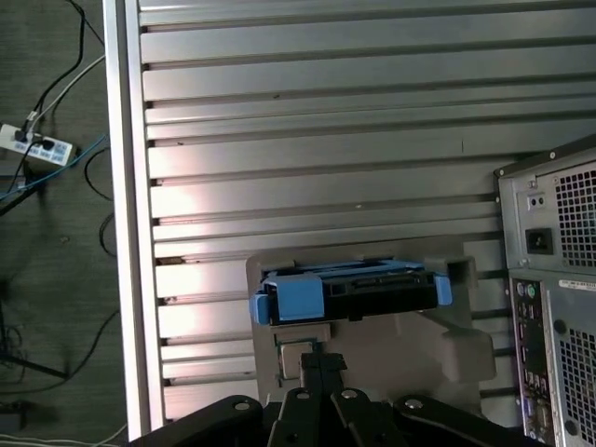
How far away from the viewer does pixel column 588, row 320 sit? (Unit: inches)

10.7

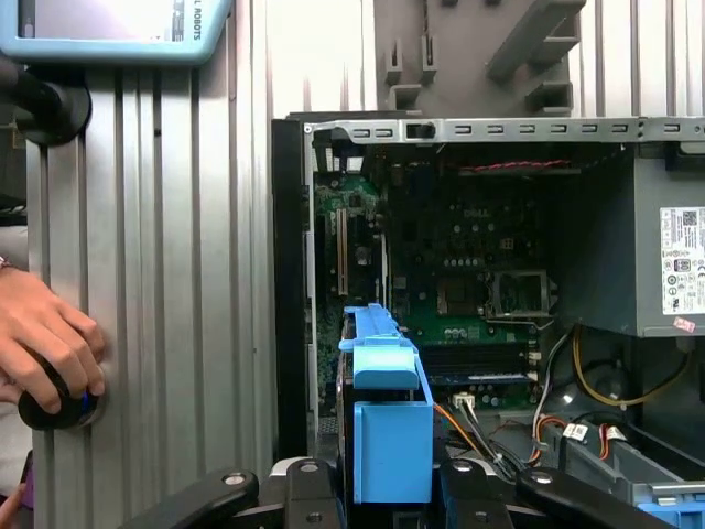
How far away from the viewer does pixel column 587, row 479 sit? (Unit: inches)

14.5

